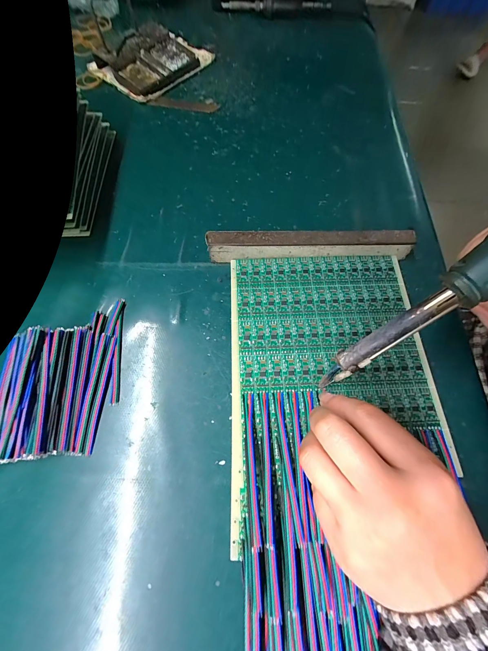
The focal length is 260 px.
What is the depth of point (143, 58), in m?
0.37
